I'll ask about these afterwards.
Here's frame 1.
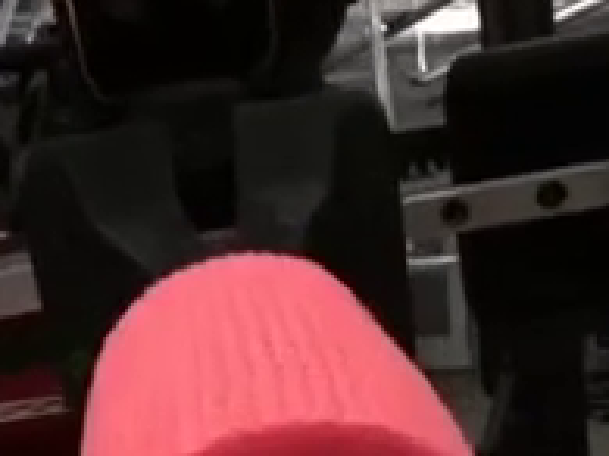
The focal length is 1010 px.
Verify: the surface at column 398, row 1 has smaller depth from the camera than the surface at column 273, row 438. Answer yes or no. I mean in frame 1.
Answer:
no
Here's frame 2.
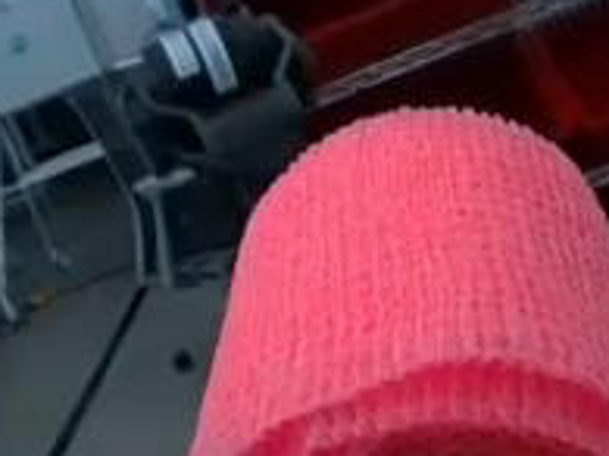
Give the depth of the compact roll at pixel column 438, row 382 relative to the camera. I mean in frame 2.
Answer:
9.7 cm
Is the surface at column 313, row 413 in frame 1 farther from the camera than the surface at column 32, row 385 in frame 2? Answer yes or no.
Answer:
no
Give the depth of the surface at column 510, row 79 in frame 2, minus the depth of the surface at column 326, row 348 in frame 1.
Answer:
188.7 cm
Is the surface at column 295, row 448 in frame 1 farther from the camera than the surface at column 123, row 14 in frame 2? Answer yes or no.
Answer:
no
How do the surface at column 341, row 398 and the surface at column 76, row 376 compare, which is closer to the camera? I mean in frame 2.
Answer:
the surface at column 341, row 398
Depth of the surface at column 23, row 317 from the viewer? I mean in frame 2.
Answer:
492.1 cm
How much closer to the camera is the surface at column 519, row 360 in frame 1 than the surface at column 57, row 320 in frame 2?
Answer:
404.9 cm
